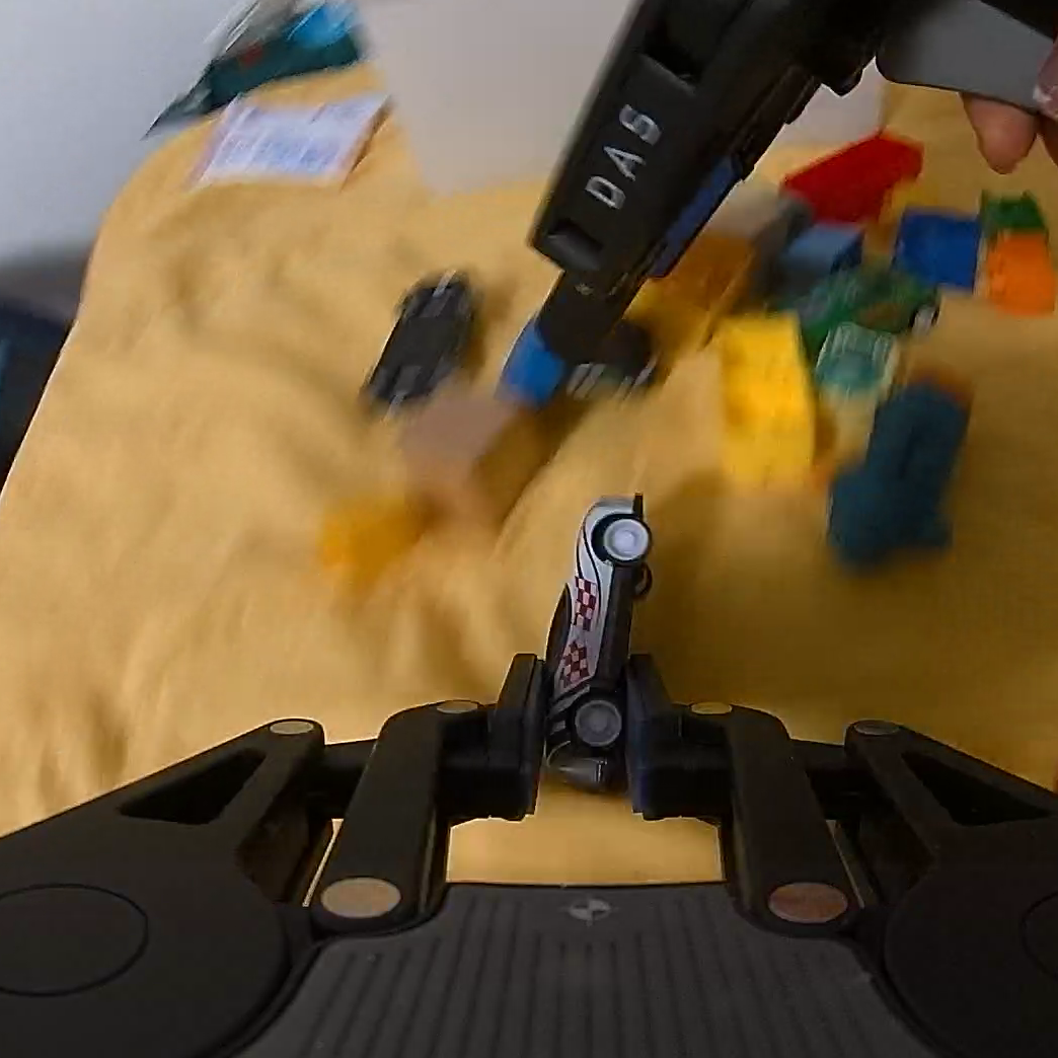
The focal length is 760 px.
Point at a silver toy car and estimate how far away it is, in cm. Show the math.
Pixel: (591, 623)
Edges: (550, 632), (628, 644)
Size in pixels = √((628 − 550)² + (644 − 632)²) = 79 px
Real size ≈ 1.4 cm
Depth = focal length × real size ÷ size in pixels = 760 × 1.4 ÷ 79 = 13.5 cm
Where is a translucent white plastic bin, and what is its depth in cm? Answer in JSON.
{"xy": [489, 5], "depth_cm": 26.8}
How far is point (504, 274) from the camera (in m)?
0.293
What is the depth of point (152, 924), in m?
0.052
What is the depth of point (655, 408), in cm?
22.8
